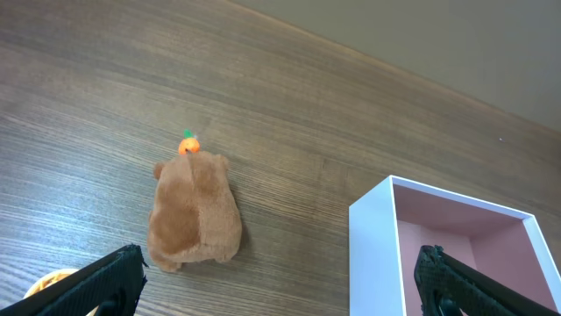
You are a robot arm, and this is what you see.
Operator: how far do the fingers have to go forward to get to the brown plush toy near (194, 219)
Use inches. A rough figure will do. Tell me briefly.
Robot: It's 4 inches.
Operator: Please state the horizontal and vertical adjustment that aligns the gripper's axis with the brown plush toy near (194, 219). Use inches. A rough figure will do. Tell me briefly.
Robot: The gripper should go 3 inches left and 3 inches down.
